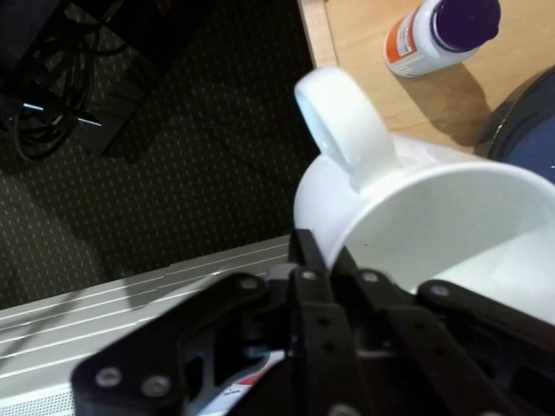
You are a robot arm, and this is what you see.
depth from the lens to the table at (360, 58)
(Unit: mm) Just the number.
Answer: 392
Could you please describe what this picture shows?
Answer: A black gripper is at the rim of a white mug, with a purple-capped bottle on a wooden surface, a dark patterned floor and some black cables nearby.
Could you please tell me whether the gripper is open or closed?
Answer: Closed on the mug's rim
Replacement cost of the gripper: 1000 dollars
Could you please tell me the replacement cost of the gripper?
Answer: 1000 dollars
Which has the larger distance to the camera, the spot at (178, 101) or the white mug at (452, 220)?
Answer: spot at (178, 101)
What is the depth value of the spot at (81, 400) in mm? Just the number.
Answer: 74
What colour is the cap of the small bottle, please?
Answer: Purple
